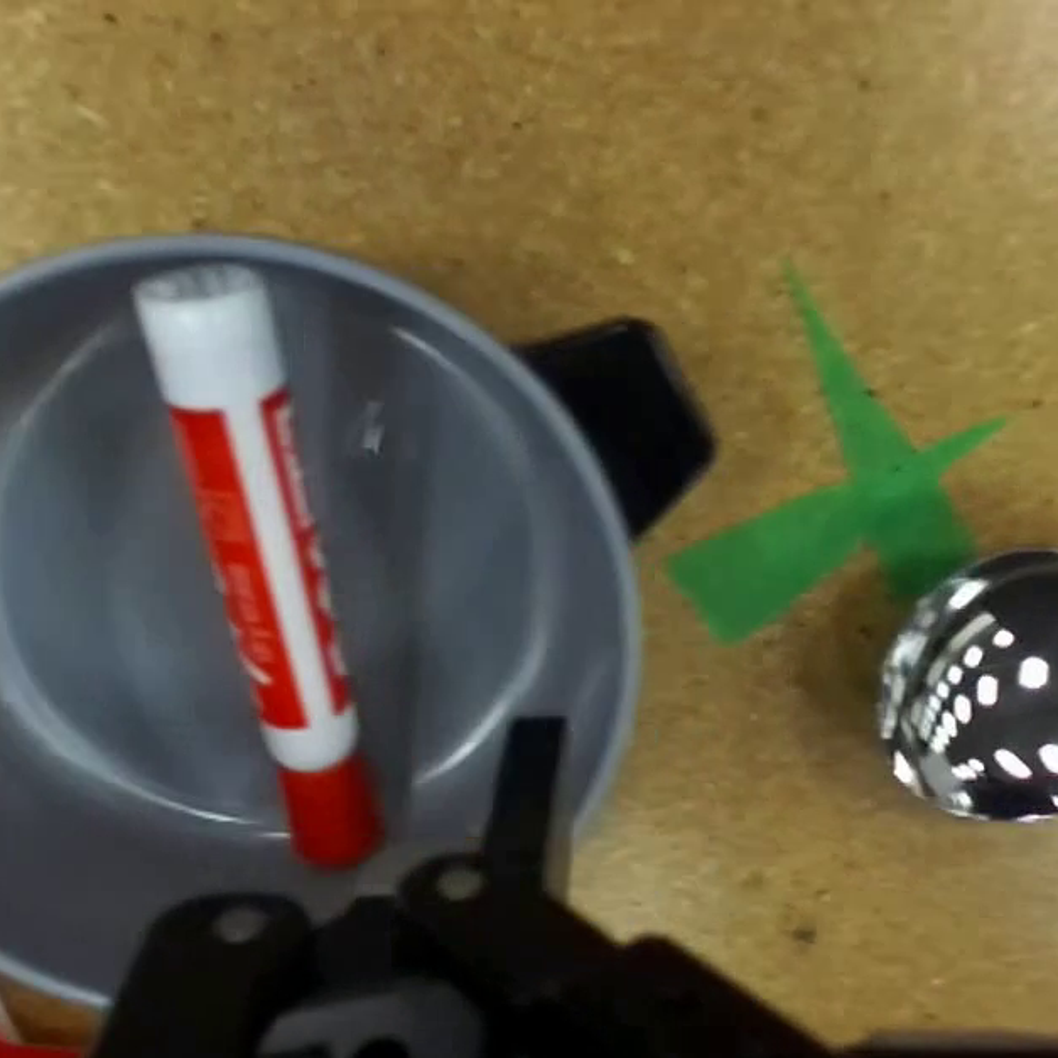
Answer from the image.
Ignore everything else; how wide is the marker? 17mm
If you measured from the camera, would the marker or the pot be closer? the marker
